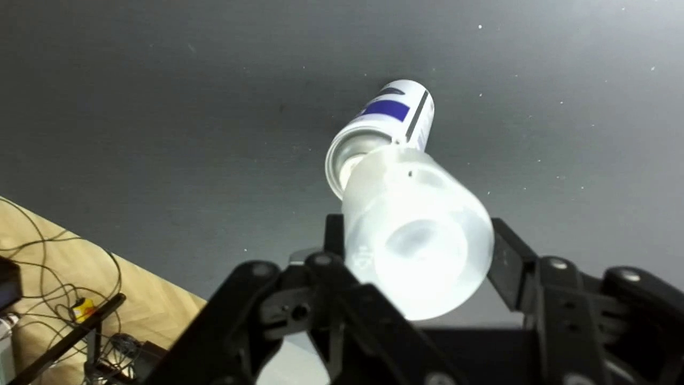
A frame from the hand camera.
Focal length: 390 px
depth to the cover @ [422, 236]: 14.5 cm
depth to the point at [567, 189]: 39.4 cm
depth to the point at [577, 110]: 36.1 cm
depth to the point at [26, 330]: 242.8 cm
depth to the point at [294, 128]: 44.4 cm
